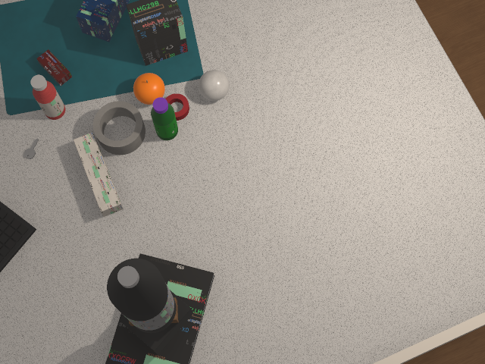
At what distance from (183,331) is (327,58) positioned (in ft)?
2.23

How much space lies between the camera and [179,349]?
151.7cm

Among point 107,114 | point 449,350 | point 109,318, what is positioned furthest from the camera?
point 449,350

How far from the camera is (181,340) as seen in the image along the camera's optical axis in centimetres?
152.3

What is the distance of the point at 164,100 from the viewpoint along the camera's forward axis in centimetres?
155.9

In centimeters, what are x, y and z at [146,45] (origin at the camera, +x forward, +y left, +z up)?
(165.6, 20.3, 28.9)

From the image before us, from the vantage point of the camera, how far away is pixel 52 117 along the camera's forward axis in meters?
1.68

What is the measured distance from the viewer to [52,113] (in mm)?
1664

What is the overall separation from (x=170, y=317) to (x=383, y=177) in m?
0.56

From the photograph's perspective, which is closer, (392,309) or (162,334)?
(162,334)

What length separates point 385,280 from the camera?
158.3 cm

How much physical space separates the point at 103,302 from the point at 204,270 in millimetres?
214

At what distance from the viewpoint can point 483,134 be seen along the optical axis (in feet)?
5.51

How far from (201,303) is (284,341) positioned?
0.18 metres

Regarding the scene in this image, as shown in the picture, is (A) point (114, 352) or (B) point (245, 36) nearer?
(A) point (114, 352)

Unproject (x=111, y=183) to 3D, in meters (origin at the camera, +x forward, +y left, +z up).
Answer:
(1.611, 0.271, -0.004)

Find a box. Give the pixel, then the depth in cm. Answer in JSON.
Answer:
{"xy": [98, 174], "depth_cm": 161.7}

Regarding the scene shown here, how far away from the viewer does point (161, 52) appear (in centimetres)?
170.7
